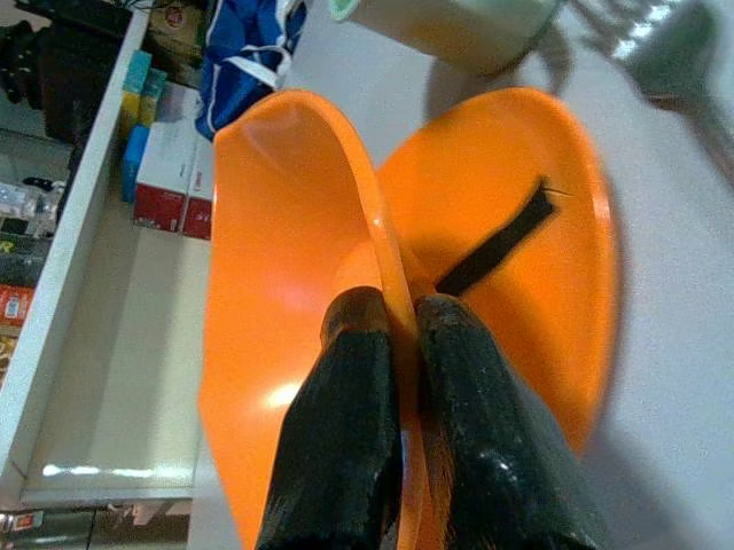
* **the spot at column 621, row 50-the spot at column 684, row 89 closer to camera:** the spot at column 684, row 89
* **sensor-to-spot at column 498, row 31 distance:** 0.201 m
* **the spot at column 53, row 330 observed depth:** 0.730 m
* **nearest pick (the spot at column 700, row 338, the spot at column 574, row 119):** the spot at column 700, row 338
